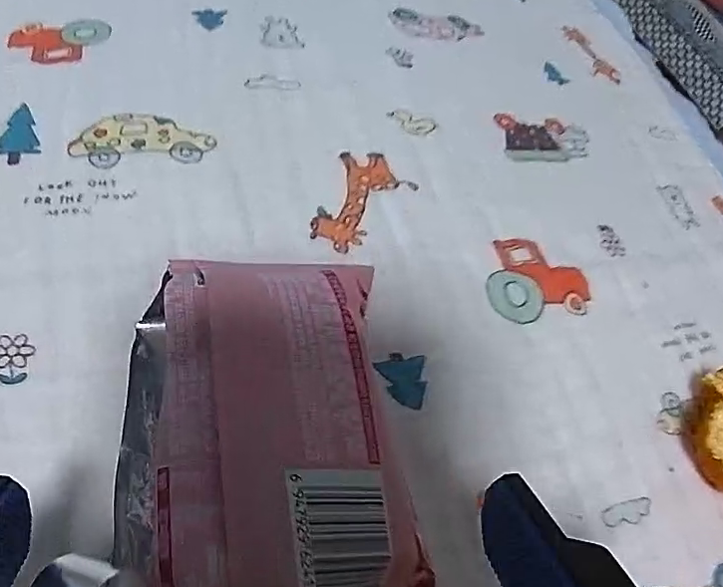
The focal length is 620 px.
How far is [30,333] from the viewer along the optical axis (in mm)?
150

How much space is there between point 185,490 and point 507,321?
0.407 ft

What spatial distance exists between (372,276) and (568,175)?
0.118 m

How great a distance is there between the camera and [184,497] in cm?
10.8

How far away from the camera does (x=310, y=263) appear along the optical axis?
0.190m

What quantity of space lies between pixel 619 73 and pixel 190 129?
265 millimetres

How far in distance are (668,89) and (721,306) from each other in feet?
0.589

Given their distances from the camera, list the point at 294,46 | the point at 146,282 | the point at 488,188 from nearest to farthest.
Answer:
1. the point at 146,282
2. the point at 488,188
3. the point at 294,46

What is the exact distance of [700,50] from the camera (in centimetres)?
85.5

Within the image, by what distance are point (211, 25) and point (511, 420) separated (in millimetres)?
205

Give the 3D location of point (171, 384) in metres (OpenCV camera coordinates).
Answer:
(-0.040, 0.019, 0.123)

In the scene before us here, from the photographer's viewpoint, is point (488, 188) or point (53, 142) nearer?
point (53, 142)

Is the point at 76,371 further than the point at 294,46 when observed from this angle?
No

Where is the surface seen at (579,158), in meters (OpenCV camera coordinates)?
(0.102, -0.061, 0.266)

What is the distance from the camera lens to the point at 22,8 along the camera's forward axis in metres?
0.232

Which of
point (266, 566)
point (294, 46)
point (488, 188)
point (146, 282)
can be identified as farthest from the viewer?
point (294, 46)

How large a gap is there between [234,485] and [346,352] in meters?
0.043

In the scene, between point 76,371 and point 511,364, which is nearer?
point 76,371

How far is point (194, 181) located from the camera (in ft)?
0.644

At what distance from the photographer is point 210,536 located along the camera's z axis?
0.342 feet

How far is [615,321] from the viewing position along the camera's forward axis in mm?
214

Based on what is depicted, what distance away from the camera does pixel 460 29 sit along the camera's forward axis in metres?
0.306

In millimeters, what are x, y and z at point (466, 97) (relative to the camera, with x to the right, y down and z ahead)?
(50, -88, 267)
